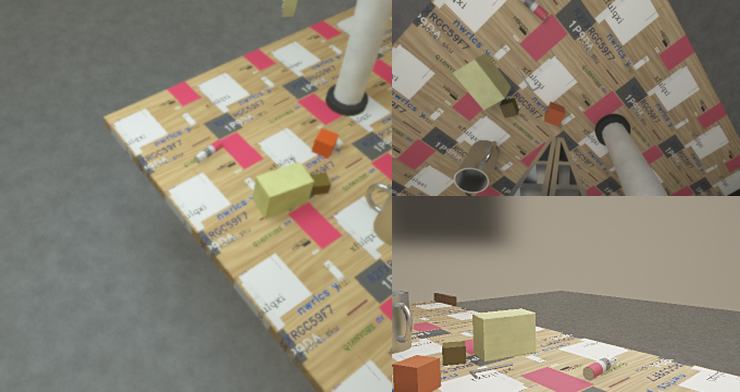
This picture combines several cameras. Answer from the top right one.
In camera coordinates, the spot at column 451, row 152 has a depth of 0.489 m.
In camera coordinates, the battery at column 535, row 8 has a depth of 0.355 m.
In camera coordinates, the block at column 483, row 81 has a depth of 0.353 m.
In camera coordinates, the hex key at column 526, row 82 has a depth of 0.426 m.
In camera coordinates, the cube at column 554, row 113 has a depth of 0.427 m.
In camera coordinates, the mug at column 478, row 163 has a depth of 0.410 m.
